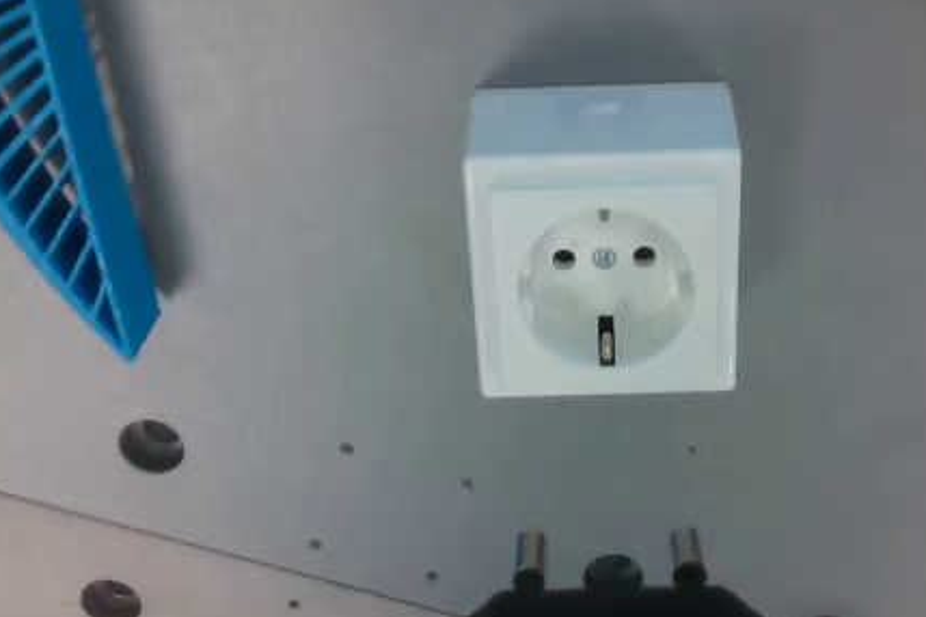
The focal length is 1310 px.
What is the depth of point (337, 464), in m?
0.377
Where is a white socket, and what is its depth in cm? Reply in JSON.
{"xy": [605, 188], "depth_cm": 28.5}
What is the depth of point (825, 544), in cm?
38.9
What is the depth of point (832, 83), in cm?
32.2
